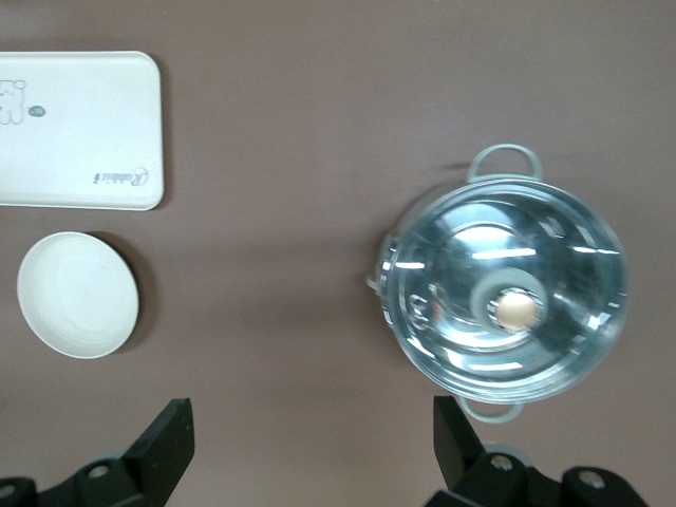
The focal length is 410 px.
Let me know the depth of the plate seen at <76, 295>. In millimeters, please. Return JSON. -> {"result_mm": 642}
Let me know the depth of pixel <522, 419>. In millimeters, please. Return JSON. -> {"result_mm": 580}
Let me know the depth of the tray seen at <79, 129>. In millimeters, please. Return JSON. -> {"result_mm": 594}
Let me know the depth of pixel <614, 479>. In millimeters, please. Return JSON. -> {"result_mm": 94}
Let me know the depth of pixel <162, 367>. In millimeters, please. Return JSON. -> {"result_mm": 644}
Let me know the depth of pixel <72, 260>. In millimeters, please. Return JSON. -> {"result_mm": 632}
